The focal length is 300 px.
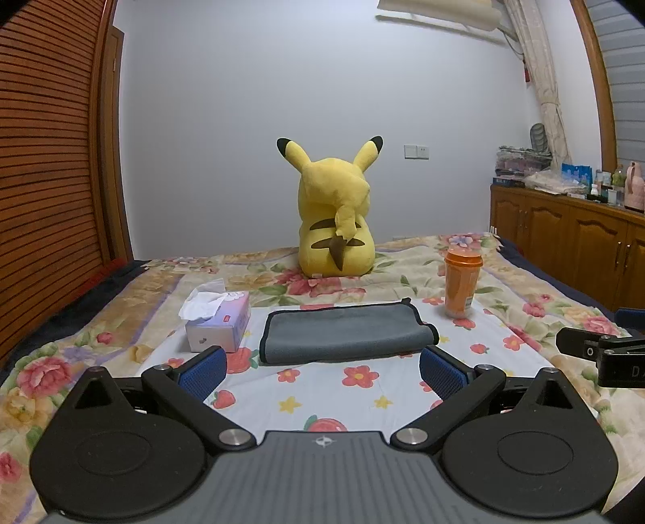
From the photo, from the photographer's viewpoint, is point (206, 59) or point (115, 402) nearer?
point (115, 402)

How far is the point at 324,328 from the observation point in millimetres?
555

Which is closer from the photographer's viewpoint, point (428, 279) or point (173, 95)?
point (428, 279)

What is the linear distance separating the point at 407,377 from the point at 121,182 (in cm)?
206.3

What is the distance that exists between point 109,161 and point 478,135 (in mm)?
2475

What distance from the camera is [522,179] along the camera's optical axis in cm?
152.7

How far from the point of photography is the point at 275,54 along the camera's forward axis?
146.9cm

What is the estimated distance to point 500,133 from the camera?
171.7cm

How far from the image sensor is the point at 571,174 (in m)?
1.27

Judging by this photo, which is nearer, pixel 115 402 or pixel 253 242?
pixel 115 402

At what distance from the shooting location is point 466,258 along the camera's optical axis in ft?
1.78

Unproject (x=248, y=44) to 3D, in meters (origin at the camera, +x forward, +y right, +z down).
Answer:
(1.423, -0.493, -1.486)

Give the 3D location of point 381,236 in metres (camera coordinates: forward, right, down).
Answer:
(1.949, 0.368, -0.286)

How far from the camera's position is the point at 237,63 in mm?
1466

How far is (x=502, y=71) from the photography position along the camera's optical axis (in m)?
1.55

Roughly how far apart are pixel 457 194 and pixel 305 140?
1.08m

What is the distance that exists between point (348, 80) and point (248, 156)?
79.6 cm

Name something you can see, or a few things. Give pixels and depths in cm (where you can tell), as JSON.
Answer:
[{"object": "white flowered cloth", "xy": [331, 395], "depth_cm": 39.4}, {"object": "orange lidded cup", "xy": [462, 282], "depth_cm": 55.7}, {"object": "slatted wardrobe", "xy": [48, 181]}, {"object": "tissue box", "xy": [217, 322], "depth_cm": 48.6}, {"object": "yellow plush toy", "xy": [334, 217], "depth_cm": 85.7}]
